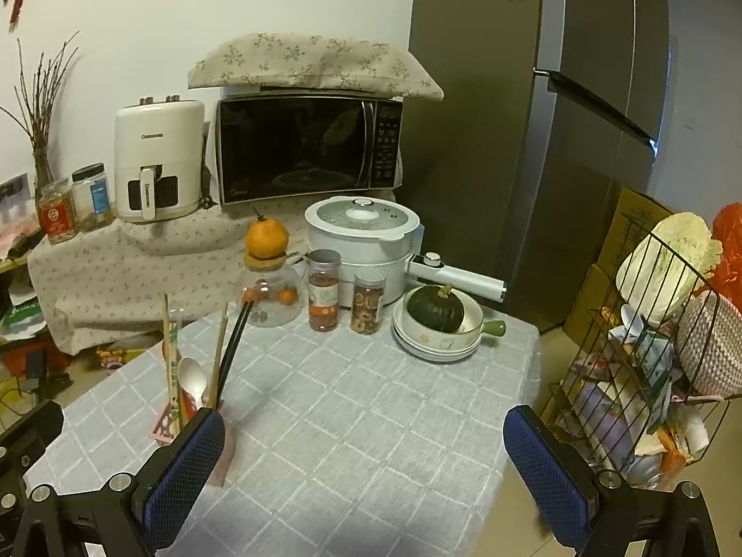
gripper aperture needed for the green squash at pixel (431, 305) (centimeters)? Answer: ~10 centimeters
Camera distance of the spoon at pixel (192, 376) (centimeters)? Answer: ~35 centimeters
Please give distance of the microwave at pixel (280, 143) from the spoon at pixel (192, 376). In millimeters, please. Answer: ~544 millimeters
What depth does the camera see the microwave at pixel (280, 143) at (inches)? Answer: ~26 inches
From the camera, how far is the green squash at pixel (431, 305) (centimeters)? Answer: ~56 centimeters
